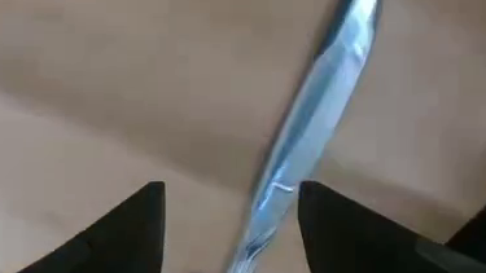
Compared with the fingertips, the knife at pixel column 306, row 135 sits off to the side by 3.5 centimetres to the right.
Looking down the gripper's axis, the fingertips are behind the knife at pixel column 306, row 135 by 5.9 centimetres.
